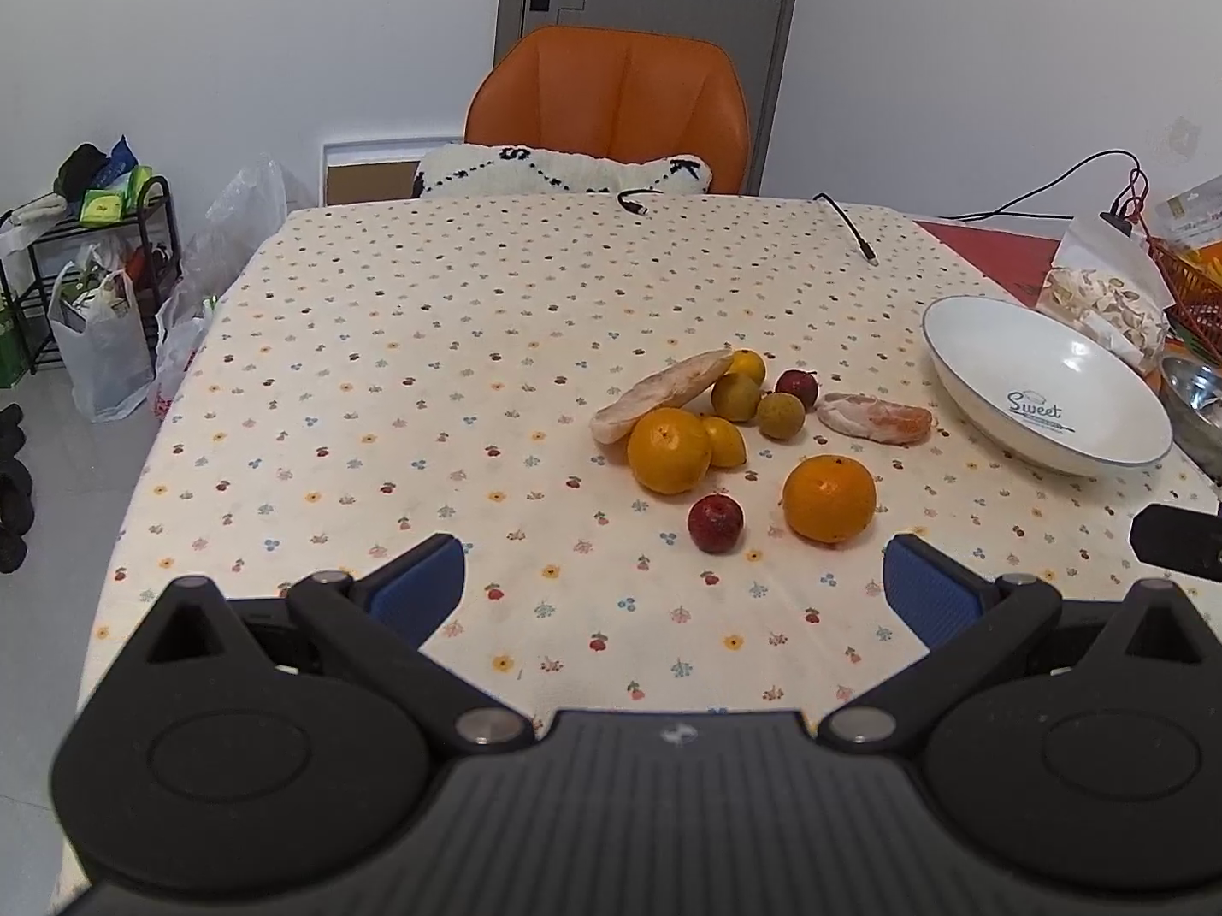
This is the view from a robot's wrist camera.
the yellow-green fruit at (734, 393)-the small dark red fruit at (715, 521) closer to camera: The small dark red fruit.
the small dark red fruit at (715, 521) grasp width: 2.3 centimetres.
